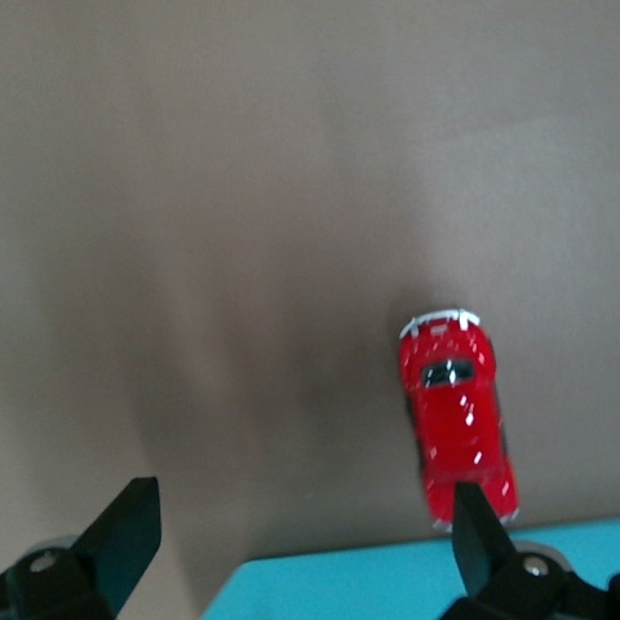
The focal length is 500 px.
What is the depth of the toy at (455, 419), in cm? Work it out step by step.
True span ≈ 4.2 cm
Endpoints: (414, 426), (499, 412)
Span in pixels = √((499 - 414)² + (426 - 412)²) = 86 px
Depth = focal length · true span / span in pixels = 500 · 4.2 / 86 = 24.4 cm
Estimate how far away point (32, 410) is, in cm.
29.9
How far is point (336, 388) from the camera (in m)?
0.271
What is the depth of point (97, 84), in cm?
26.1
